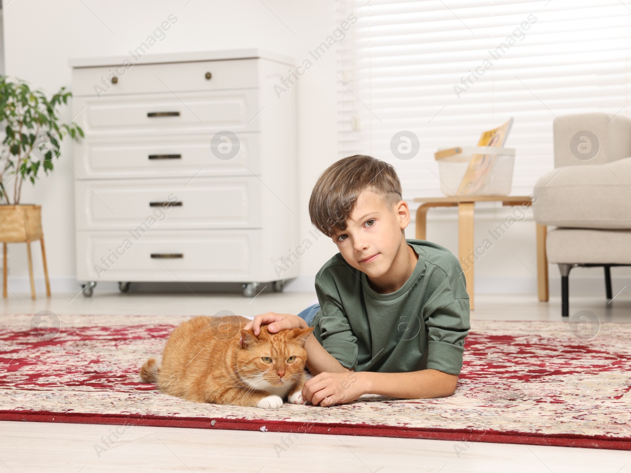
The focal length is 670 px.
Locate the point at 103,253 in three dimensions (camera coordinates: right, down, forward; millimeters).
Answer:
(-1090, 88, 3436)

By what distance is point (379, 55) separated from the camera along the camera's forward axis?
3538mm

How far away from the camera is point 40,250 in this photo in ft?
12.9

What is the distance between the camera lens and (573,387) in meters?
1.25

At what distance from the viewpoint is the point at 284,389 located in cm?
115

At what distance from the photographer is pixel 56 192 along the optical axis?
12.7 feet

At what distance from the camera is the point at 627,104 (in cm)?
322

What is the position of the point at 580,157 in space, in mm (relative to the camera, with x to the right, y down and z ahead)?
(1012, -301, 2558)

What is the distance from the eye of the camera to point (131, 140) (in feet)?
11.0

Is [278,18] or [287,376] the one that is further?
[278,18]

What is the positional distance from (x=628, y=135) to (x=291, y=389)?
2.15 m

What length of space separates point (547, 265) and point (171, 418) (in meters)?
2.32

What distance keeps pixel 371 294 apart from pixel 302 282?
95.5 inches

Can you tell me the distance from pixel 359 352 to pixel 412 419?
0.28 meters

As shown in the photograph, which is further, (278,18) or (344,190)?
(278,18)

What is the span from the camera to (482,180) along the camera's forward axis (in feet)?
8.80

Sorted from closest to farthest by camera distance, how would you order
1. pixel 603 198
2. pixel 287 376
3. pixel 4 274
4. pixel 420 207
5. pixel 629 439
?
1. pixel 629 439
2. pixel 287 376
3. pixel 603 198
4. pixel 420 207
5. pixel 4 274

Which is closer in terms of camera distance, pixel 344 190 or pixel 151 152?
pixel 344 190

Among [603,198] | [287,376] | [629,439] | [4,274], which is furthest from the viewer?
[4,274]

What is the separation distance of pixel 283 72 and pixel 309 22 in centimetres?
36

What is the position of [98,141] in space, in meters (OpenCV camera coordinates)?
(-1.10, -0.48, 3.40)

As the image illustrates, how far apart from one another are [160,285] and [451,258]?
2.79 meters

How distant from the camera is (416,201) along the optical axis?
281 centimetres
